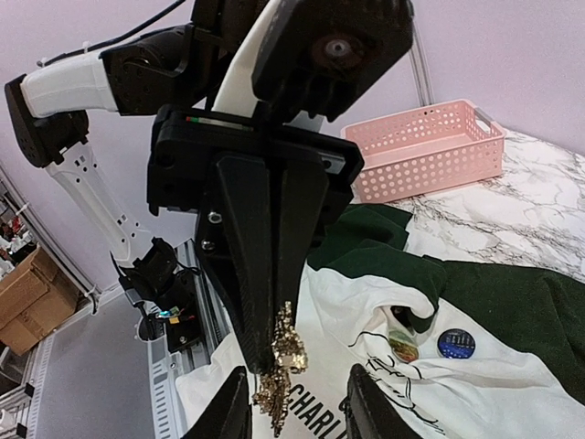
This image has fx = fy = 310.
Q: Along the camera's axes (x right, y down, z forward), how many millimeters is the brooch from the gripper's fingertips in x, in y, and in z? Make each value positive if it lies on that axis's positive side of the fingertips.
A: (-4, -11, -12)
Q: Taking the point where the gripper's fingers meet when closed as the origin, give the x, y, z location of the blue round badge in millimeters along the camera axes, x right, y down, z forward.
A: (176, 83, 196)
